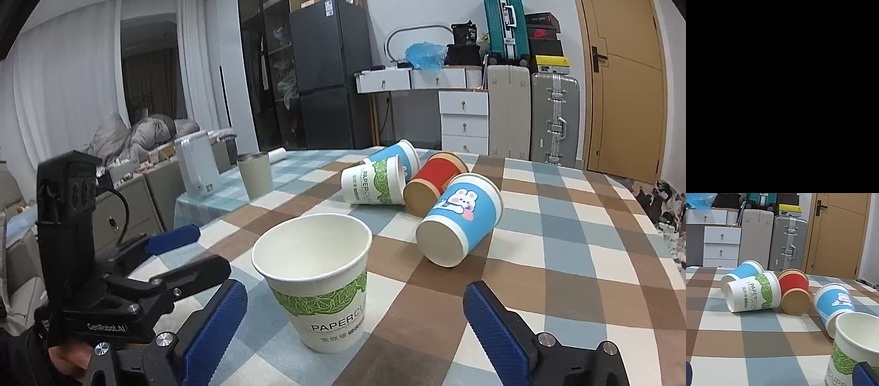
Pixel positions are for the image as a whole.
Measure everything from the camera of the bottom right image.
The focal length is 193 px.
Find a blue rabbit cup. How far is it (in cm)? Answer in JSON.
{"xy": [835, 305], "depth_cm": 31.6}
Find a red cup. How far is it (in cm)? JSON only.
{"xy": [795, 294], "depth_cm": 37.5}
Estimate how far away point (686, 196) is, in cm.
156.0
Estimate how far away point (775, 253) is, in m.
1.931
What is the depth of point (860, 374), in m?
0.099
